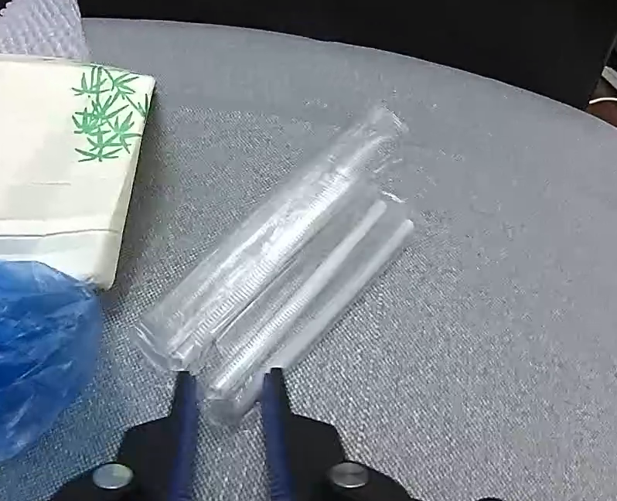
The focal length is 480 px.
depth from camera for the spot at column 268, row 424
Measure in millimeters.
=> 106 mm
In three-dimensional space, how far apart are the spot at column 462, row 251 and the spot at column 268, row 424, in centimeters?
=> 9.6 cm
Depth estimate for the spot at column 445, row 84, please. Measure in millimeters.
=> 232 mm
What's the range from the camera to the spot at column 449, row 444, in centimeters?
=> 12.3 cm
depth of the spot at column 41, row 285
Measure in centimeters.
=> 10.1 cm
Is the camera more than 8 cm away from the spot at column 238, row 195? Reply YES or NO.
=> YES
